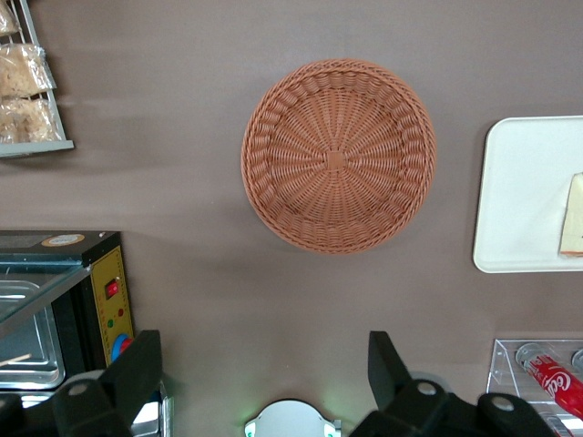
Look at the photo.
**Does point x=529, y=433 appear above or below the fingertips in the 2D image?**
Below

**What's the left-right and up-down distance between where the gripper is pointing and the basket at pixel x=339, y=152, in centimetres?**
Right 8.8 cm, up 9.7 cm

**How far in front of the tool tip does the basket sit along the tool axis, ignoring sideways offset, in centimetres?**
42.9 cm

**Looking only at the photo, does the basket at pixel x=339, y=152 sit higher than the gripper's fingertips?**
Yes

